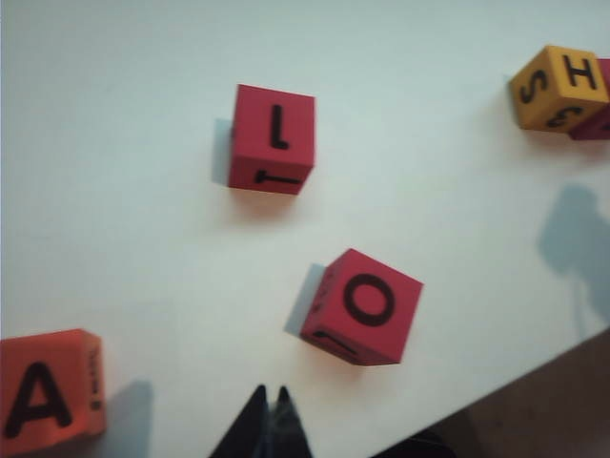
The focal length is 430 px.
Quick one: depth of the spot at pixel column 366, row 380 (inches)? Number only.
11.1
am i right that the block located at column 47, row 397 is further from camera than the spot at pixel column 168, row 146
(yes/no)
No
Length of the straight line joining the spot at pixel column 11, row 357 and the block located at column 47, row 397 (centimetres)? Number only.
2.4
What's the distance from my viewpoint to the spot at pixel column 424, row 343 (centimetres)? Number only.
30.0
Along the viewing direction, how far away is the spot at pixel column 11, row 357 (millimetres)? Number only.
196
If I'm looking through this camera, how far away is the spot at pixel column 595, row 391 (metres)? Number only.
1.202
